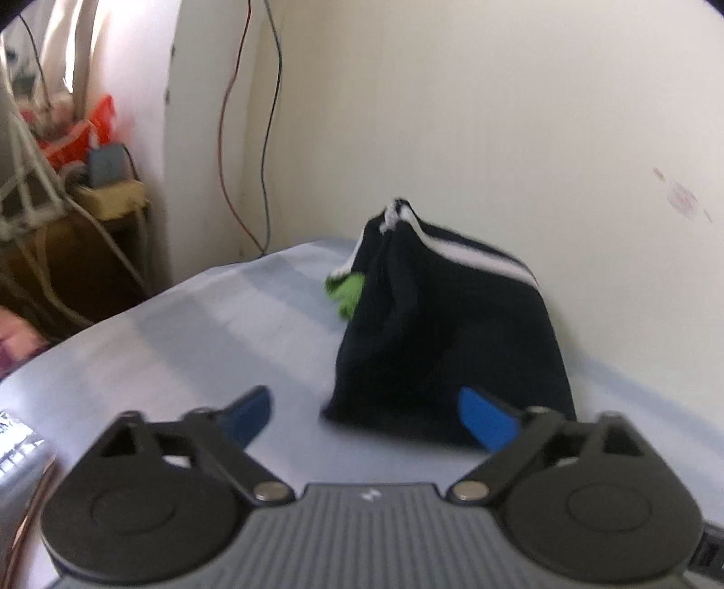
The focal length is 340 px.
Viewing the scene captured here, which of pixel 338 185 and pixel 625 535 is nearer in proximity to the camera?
pixel 625 535

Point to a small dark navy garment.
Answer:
(434,325)

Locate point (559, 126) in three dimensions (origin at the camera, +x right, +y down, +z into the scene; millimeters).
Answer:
(210, -212, 300)

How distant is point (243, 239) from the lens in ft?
2.30

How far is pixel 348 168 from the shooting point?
0.48m

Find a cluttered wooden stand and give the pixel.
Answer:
[103, 200]

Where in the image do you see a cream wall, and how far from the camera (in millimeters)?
[497, 136], 345 millimeters

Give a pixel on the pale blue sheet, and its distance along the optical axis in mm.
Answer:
[203, 325], 278 mm

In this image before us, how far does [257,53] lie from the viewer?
19.30 inches

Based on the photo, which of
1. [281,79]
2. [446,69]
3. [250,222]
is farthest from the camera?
[250,222]

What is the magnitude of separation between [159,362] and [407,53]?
1.494 ft

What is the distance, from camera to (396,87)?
1.262 feet

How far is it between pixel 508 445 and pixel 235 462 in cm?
6.6

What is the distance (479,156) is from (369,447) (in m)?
0.34

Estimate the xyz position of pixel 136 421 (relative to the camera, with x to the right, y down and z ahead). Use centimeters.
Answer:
(-6.9, 3.1, 8.0)

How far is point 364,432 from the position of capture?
222mm

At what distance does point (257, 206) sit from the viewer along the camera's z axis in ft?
2.09

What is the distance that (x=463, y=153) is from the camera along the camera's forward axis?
14.87 inches

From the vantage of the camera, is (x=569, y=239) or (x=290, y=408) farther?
(x=569, y=239)

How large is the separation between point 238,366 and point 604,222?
1.310 feet

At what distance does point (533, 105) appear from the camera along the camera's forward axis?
0.30 metres
